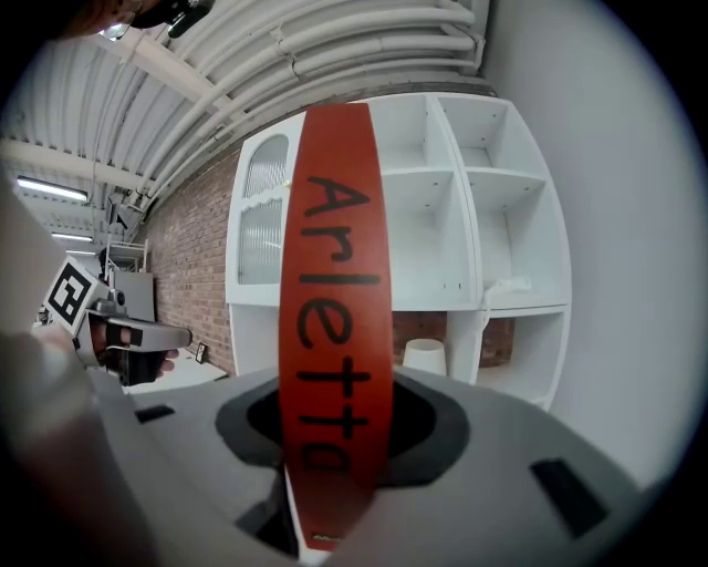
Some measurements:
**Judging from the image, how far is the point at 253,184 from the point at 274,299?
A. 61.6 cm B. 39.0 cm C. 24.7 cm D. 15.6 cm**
B. 39.0 cm

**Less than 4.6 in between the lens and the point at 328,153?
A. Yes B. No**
A. Yes

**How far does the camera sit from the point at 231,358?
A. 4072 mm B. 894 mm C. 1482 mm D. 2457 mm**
B. 894 mm

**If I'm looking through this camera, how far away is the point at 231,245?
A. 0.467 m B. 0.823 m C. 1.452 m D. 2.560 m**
A. 0.467 m

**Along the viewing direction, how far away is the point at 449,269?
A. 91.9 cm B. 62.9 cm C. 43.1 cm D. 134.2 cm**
C. 43.1 cm

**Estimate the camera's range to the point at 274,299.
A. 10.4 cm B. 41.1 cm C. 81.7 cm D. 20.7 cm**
B. 41.1 cm

